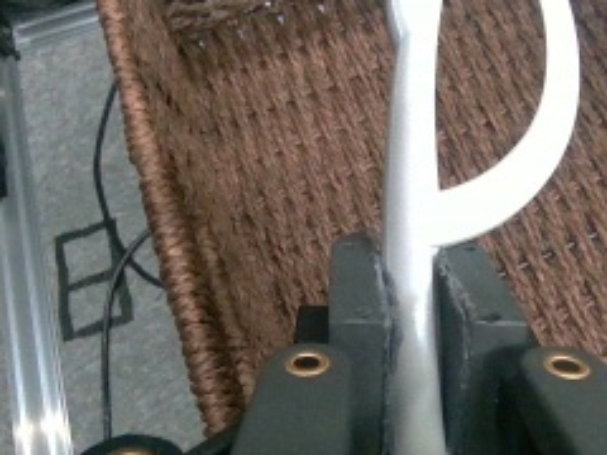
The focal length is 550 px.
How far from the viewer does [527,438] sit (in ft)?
0.21

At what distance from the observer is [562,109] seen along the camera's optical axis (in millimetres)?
119

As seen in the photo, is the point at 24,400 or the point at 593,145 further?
the point at 24,400

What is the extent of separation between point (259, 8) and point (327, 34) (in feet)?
0.13

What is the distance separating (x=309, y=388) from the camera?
66mm

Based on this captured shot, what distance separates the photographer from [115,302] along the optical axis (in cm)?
94.0

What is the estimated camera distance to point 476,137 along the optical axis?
0.27 m

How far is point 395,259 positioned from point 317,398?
37 mm

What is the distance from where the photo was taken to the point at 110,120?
1.07 metres

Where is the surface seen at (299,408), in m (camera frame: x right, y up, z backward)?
(0.000, -0.021, -0.063)

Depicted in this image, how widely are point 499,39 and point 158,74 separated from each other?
0.18m

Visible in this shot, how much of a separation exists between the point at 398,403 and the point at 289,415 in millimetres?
30

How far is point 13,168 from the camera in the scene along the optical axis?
3.476 feet

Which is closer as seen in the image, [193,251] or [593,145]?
[193,251]

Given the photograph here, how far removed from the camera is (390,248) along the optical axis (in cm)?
9.7

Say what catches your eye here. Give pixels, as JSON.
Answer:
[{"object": "hanger", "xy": [413, 193]}]

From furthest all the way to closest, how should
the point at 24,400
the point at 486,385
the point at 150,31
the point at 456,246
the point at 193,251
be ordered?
1. the point at 24,400
2. the point at 150,31
3. the point at 193,251
4. the point at 456,246
5. the point at 486,385

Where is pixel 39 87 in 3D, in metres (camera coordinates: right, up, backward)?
(-0.512, 0.273, -1.128)
